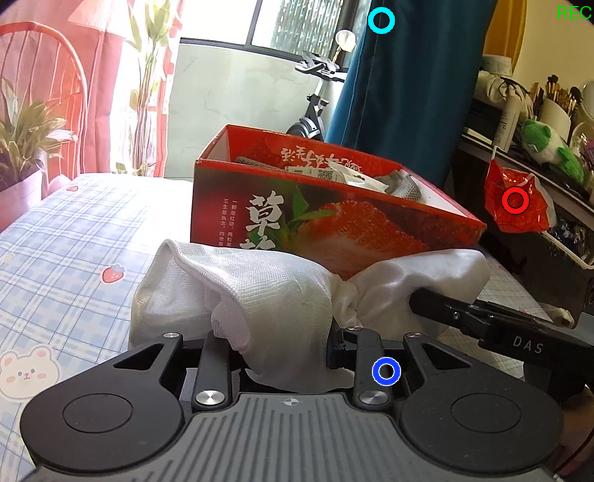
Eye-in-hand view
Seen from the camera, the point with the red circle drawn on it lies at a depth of 398 millimetres.
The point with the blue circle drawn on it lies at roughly 70 millimetres from the camera.
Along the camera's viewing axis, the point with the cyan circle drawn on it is 387 millimetres out.
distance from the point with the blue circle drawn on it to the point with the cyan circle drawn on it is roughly 604 millimetres
